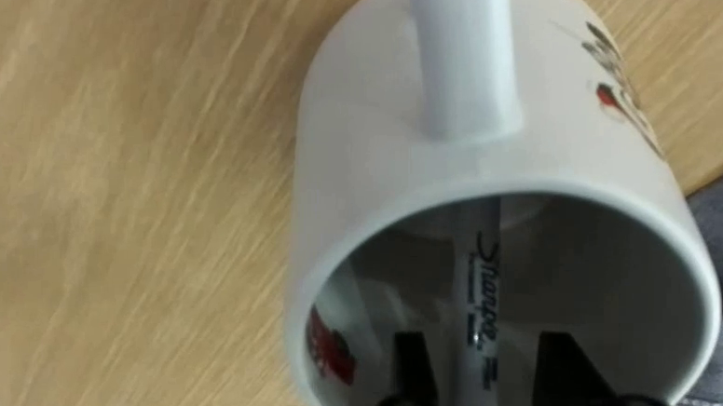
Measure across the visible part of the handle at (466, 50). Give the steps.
Actual span ≈ 1.5 cm
Opposite edges: (420, 54), (513, 47)
Apparent span = √((513 - 420)² + (54 - 47)²) = 93 px
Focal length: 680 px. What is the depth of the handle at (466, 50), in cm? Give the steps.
Depth = focal length × actual span / apparent span = 680 × 1.5 / 93 = 11.0 cm
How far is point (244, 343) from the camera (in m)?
0.293
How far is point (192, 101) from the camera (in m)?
0.219
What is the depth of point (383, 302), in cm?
20.3
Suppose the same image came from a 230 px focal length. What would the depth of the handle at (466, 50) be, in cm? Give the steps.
Depth = focal length × actual span / apparent span = 230 × 1.5 / 93 = 3.7 cm
